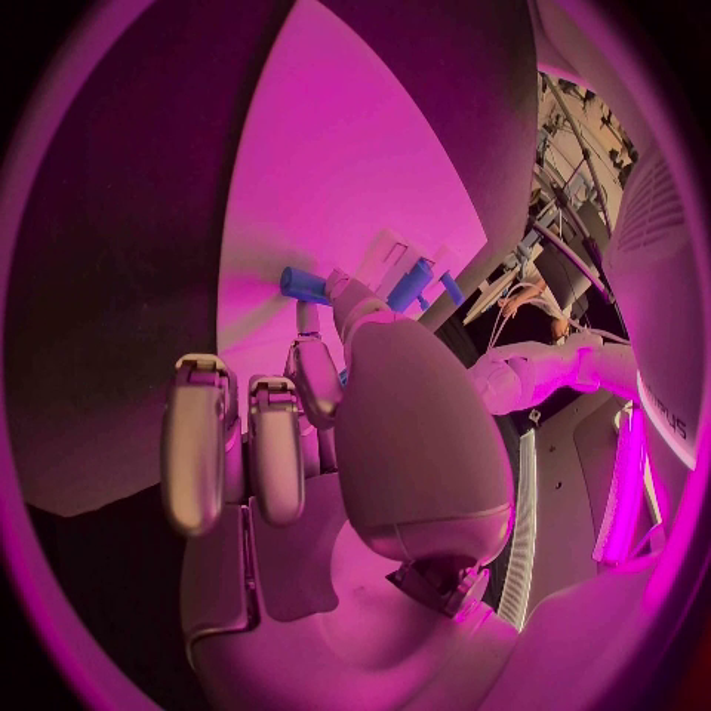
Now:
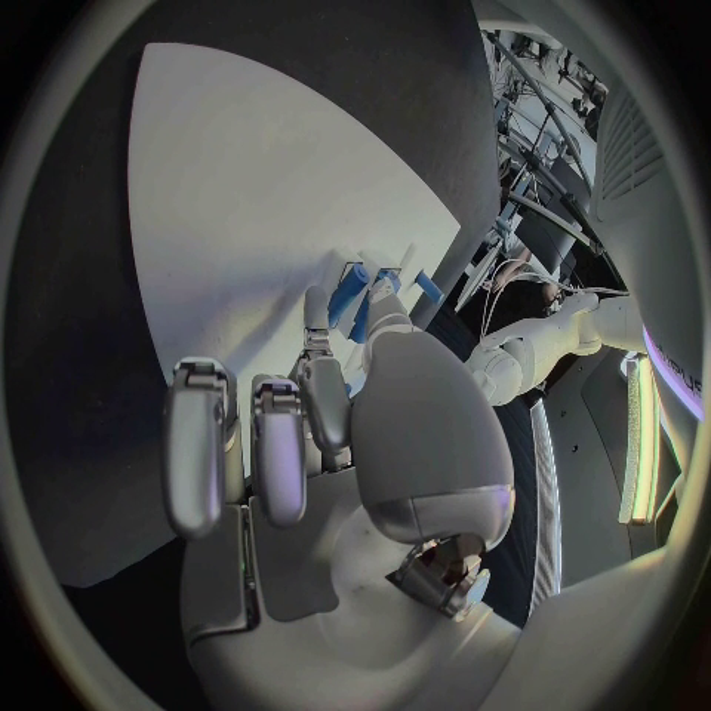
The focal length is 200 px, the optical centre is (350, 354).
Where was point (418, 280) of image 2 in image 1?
[443, 279]
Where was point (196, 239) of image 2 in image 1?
[288, 178]
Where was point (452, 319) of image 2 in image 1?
[458, 330]
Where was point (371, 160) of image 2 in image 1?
[431, 163]
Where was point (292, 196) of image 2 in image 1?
[370, 172]
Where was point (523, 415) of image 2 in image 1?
[513, 440]
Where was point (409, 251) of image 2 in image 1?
[441, 250]
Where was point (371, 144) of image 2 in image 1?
[435, 150]
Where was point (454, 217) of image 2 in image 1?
[483, 230]
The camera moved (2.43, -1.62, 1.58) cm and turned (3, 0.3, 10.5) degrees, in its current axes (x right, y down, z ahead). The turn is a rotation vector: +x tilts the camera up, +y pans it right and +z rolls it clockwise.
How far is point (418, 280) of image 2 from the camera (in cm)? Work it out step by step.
Same point in image 1: (443, 279)
Lens distortion: too large to triangulate
Depth by eye ≈ 25.8 cm
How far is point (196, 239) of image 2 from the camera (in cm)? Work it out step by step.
Same point in image 1: (288, 178)
Lens distortion: too large to triangulate
Depth by eye ≈ 6.3 cm
